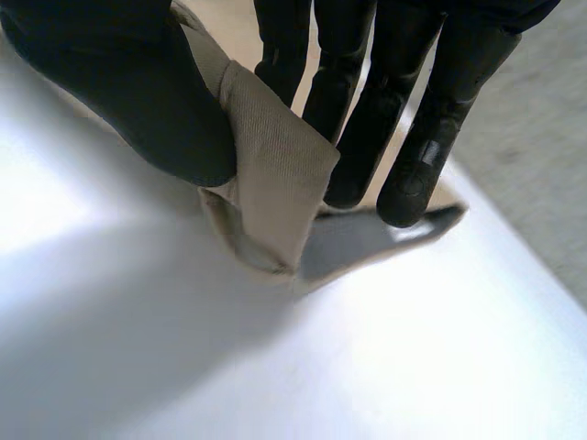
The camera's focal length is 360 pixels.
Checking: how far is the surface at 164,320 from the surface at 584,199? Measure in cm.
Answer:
63.9
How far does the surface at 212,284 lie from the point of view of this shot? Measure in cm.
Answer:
18.4
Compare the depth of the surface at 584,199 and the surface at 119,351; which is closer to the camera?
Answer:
surface at 119,351
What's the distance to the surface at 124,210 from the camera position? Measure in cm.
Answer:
17.9
